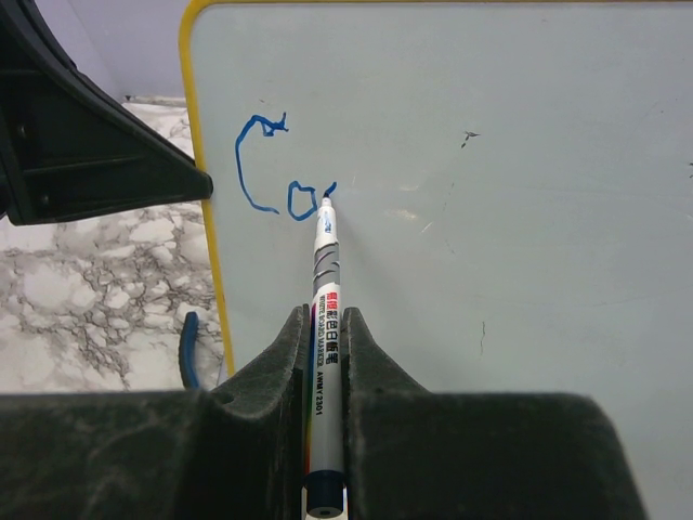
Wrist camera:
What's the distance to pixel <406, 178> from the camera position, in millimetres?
The camera is 173 mm from pixel <406, 178>.

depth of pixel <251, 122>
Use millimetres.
That's 193 mm.

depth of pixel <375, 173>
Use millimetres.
Close to 178 mm.

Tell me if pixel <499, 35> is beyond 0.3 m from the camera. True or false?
false

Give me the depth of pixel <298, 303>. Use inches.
Approximately 9.0 in.

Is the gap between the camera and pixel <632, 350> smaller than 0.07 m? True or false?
false

